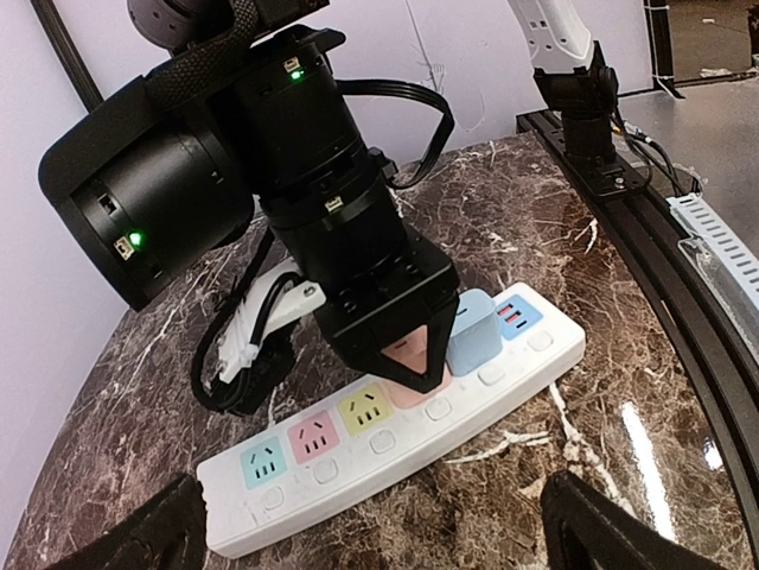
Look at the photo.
Question: Is the light blue plug @ [476, 335] on the gripper's line, within 1 in?
(1) Yes
(2) No
Answer: 2

Question: Suppose you drive the end effector forward by 3.6 in. Would you still come up short of the light blue plug @ [476, 335]?
(1) No
(2) Yes
Answer: 2

Question: What's the forward offset of the white power strip @ [346, 448] from the fingertips along the tool axis?
(1) 3 in
(2) 1 in
(3) 9 in
(4) 5 in
Answer: 4

